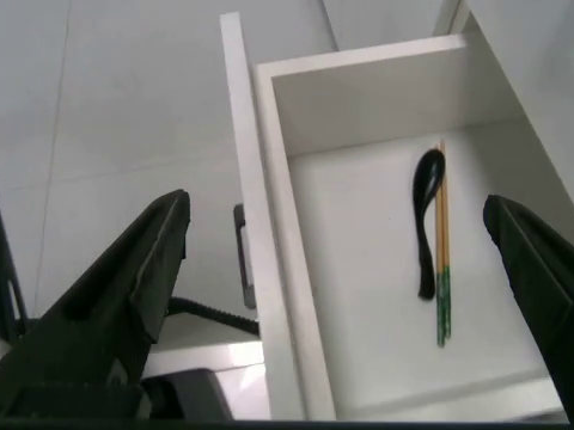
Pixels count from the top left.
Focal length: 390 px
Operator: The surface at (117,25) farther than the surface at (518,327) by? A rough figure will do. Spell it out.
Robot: eighty-six centimetres
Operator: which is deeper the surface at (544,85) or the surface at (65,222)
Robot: the surface at (65,222)
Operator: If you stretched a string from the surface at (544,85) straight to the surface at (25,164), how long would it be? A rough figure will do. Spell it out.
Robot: one hundred sixteen centimetres
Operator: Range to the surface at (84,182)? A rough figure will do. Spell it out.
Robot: one hundred centimetres
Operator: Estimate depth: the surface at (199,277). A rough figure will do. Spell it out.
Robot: ninety-two centimetres
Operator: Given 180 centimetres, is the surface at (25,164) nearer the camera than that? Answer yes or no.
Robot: yes
